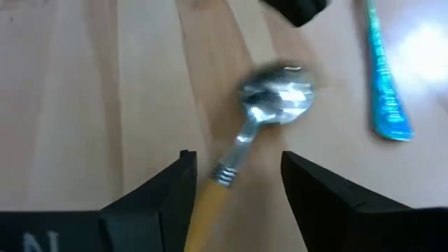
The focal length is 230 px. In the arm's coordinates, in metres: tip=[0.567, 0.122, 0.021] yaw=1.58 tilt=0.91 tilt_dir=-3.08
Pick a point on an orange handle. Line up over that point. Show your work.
Orange handle: pixel (208, 199)
Going straight down, the gripper lands at: (244, 171)
Error right in the image ≈ -0.018 m
Error up in the image ≈ -0.015 m
Image right, in the arm's axes = (cos(yaw), sin(yaw)) = (cos(1.58), sin(1.58)) = (-0.009, 1.000)
Image up, in the arm's axes = (-sin(yaw), cos(yaw)) = (-1.000, -0.009)
Move = error right × image right + error up × image up = -0.018 × (-0.009, 1.000) + (-0.015) × (-1.000, -0.009) = (0.015, -0.018) m
Goal = tip + move = (0.567, 0.122) + (0.015, -0.018) = (0.582, 0.104) m
Length of the move = √(0.015² + (-0.018)²) = 0.023 m
Lined up before the move (within 0.02 m)? 0.023 ≥ 0.02, so no
